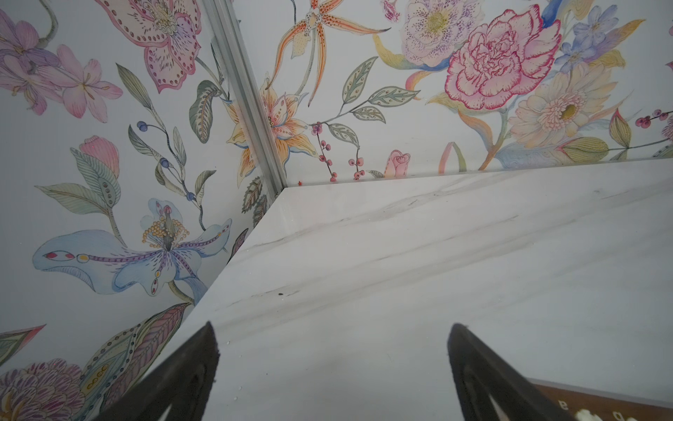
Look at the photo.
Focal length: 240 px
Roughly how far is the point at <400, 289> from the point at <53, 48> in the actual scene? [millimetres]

approx. 408 mm

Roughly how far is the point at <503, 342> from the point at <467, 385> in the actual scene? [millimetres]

approx. 152 mm

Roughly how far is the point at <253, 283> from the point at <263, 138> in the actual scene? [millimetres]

approx. 301 mm

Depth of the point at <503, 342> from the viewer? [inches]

approx. 7.6 in

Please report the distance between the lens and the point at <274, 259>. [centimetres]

approx. 33.8 cm

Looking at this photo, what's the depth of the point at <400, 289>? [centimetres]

approx. 25.4 cm

